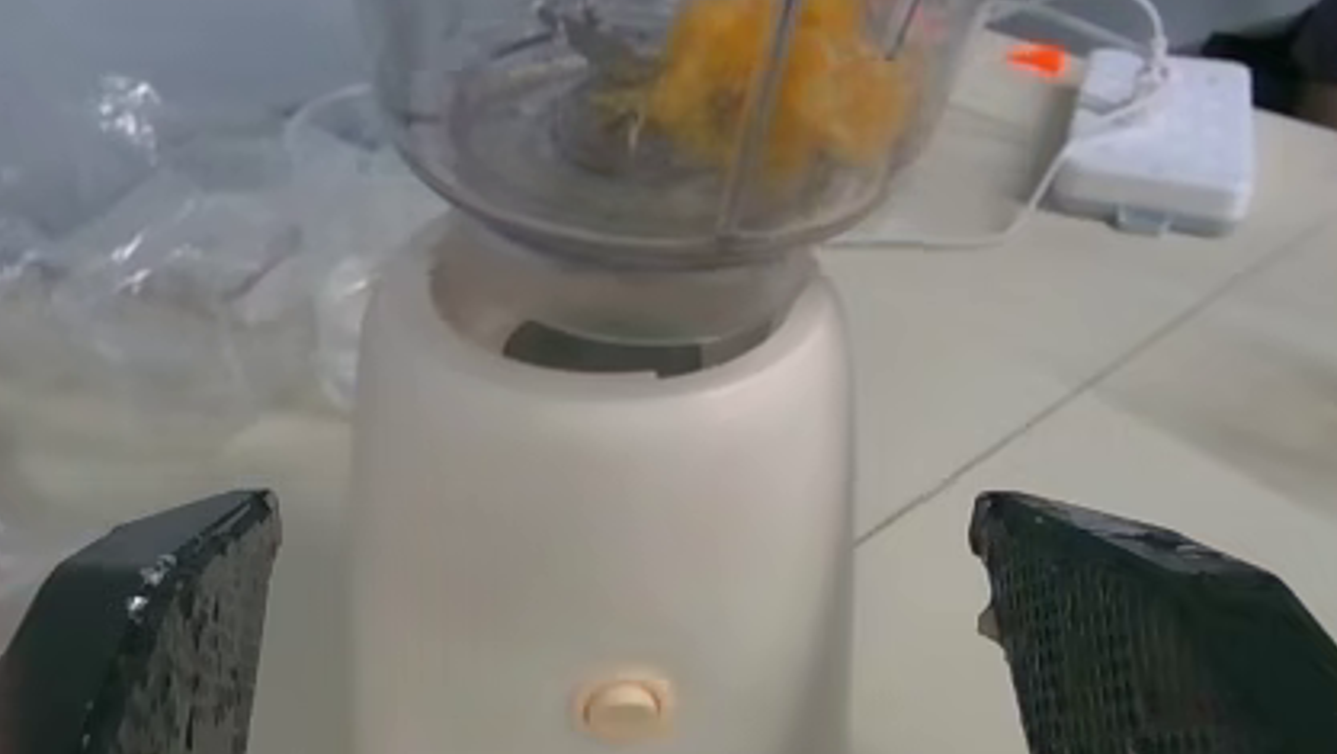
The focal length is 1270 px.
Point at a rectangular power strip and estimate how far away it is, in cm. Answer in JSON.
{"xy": [1171, 171], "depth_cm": 61.0}
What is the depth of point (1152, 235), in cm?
60.5
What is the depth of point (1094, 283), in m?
0.569
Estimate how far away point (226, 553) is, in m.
0.089
